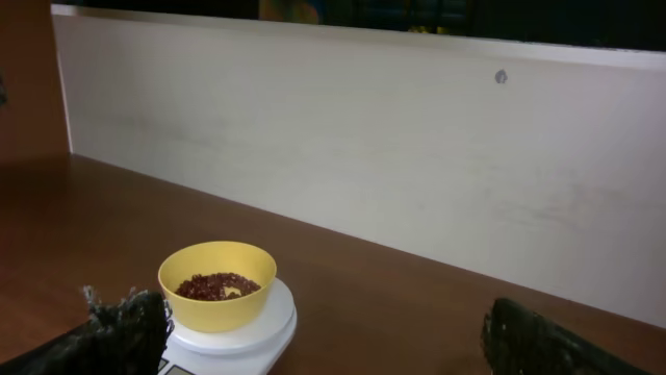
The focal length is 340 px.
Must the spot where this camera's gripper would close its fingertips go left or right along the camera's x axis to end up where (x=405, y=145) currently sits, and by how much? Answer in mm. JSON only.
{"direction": "right", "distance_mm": 134}

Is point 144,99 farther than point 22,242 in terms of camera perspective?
Yes

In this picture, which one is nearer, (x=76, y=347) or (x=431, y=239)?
(x=76, y=347)

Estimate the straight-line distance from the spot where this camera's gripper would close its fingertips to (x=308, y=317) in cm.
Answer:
36.4

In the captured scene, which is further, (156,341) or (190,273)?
(190,273)

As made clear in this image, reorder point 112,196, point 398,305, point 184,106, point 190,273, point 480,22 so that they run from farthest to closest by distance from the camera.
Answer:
point 184,106, point 112,196, point 480,22, point 398,305, point 190,273

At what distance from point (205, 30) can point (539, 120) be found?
0.66 m

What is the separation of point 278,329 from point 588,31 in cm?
61.4

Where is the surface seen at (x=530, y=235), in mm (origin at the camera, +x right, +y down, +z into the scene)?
(334, 82, 561)

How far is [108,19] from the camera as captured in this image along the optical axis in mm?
797

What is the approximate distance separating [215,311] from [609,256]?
1.919 ft

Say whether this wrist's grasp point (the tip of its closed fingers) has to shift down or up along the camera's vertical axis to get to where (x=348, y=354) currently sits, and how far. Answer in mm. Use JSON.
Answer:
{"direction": "down", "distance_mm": 155}

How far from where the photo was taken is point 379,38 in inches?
22.81

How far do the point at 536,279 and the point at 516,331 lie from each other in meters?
0.59

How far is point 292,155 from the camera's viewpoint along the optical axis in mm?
693

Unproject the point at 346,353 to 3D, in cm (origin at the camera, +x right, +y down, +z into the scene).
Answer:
(1.8, 18.9, 38.2)

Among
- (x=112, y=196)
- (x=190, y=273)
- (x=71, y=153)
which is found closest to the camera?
(x=190, y=273)

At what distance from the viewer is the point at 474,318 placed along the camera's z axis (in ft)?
1.57

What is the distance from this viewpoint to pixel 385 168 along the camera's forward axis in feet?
2.06

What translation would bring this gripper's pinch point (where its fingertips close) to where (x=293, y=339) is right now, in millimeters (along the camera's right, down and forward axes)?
(-42, 142, 297)

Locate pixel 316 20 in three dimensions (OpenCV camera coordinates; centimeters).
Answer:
(-2.6, -32.3, 65.2)

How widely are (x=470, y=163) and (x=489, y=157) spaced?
30 mm

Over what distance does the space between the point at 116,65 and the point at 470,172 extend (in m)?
0.85

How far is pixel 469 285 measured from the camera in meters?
0.56

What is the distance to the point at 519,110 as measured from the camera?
52.6cm

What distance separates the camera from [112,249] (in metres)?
0.52

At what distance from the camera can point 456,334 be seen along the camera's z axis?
44.0cm
